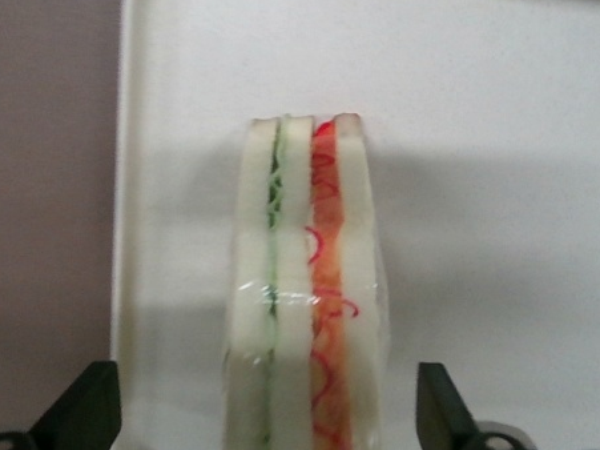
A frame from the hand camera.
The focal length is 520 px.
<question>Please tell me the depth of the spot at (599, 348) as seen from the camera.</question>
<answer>25.3 cm</answer>
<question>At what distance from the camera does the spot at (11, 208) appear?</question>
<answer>23.1 cm</answer>
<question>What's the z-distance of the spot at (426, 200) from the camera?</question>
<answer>22.9 cm</answer>
